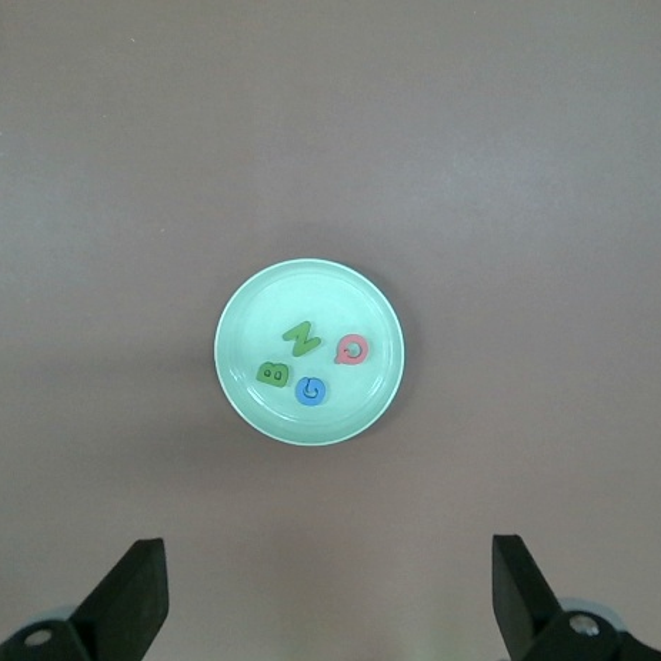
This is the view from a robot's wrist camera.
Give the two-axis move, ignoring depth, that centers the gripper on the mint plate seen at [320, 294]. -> 3.3 centimetres to the left, 6.3 centimetres up.
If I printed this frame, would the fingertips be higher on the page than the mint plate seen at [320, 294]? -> No.
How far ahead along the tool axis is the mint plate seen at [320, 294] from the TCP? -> 43.5 centimetres.
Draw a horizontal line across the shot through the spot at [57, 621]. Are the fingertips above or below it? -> Above.
